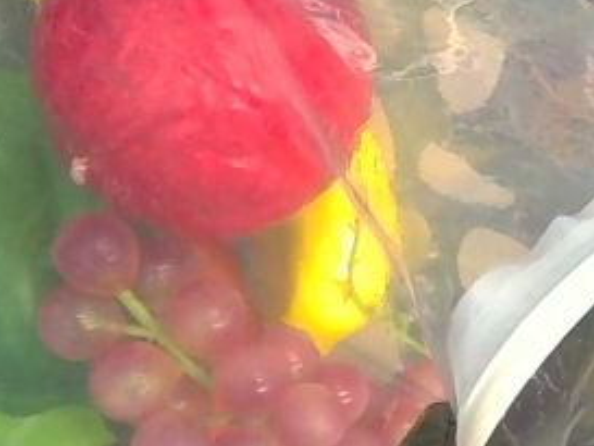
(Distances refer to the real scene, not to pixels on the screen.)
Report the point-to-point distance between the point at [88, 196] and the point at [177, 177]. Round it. 1 inch
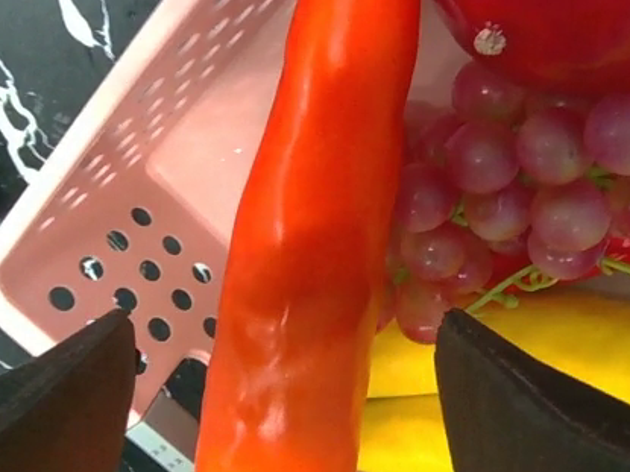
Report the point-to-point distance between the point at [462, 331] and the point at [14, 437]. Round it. 3 inches
